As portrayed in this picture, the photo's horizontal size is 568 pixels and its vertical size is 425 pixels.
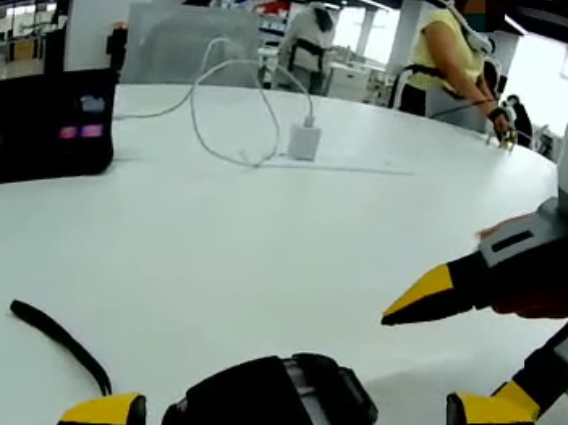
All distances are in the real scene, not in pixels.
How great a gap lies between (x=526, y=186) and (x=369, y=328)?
0.838 m

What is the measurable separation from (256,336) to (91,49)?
5.488 metres

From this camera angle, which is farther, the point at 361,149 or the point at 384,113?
the point at 384,113

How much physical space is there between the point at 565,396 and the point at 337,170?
17.59 inches

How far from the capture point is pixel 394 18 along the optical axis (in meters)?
5.657

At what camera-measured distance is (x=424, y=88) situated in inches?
55.02

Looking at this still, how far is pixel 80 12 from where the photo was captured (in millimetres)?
3774

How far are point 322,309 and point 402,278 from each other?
0.333 feet

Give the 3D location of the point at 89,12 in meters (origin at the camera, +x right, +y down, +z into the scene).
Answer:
(-2.915, -3.020, 3.839)

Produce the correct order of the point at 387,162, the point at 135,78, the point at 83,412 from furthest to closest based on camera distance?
the point at 135,78
the point at 387,162
the point at 83,412

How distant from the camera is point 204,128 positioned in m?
0.616

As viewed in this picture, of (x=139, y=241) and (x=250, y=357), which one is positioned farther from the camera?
(x=139, y=241)

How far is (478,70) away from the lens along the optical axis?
1295 millimetres

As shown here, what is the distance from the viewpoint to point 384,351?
0.767 ft

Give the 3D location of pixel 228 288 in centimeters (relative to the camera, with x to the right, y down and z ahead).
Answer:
(-4.5, 6.1, 26.9)

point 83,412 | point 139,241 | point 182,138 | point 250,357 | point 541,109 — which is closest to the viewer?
point 83,412

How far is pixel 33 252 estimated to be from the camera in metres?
0.255

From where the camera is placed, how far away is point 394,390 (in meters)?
0.203

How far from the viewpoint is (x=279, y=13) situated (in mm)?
5705

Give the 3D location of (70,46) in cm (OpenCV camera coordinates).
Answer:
(-317.9, -251.3, 390.5)

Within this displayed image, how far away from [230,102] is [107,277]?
67.6 centimetres

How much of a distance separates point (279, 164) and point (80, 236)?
0.312m

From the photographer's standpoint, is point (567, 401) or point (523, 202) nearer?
point (567, 401)
